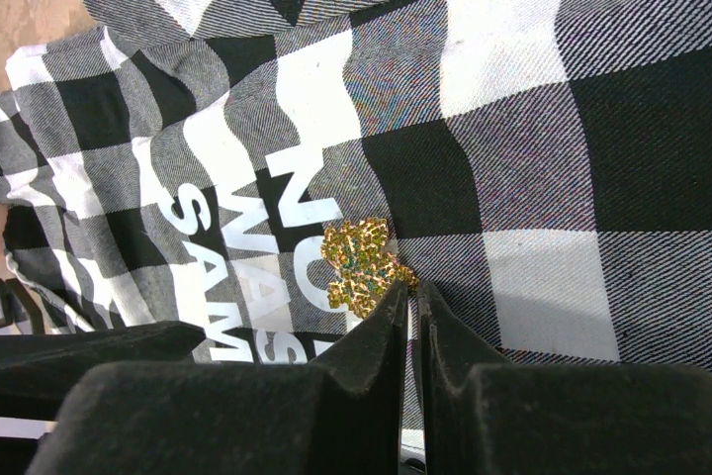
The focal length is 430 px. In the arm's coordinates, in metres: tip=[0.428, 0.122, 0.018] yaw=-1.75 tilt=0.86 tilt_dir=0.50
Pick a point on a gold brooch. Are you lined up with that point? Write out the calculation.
Gold brooch: at (369, 267)
Spot straight below the gripper: (411, 288)
Gap right in the picture ≈ -0.016 m
Gap up in the picture ≈ 0.005 m
Picture right, in the arm's axes = (cos(yaw), sin(yaw)) = (cos(-1.75), sin(-1.75)) = (-0.178, -0.984)
Picture up, in the arm's axes = (-sin(yaw), cos(yaw)) = (0.984, -0.178)
Move = gap right * picture right + gap up * picture up = -0.016 * (-0.178, -0.984) + 0.005 * (0.984, -0.178) = (0.008, 0.015) m
New position = tip + move = (0.428, 0.122) + (0.008, 0.015) = (0.436, 0.137) m
Distance to move = sqrt(0.008^2 + 0.015^2) = 0.017 m
Lined up (within 0.02 m)? 0.017 < 0.02, so yes
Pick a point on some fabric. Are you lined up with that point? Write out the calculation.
Fabric: at (578, 141)
Spot straight below the gripper: (411, 288)
Gap right in the picture ≈ 0.054 m
Gap up in the picture ≈ 0.051 m
Picture right, in the arm's axes = (cos(yaw), sin(yaw)) = (cos(-1.75), sin(-1.75)) = (-0.178, -0.984)
Picture up, in the arm's axes = (-sin(yaw), cos(yaw)) = (0.984, -0.178)
Move = gap right * picture right + gap up * picture up = 0.054 * (-0.178, -0.984) + 0.051 * (0.984, -0.178) = (0.041, -0.062) m
New position = tip + move = (0.428, 0.122) + (0.041, -0.062) = (0.469, 0.060) m
Distance to move = sqrt(0.041^2 + (-0.062)^2) = 0.074 m
Lined up (within 0.02 m)? 0.074 >= 0.02, so no
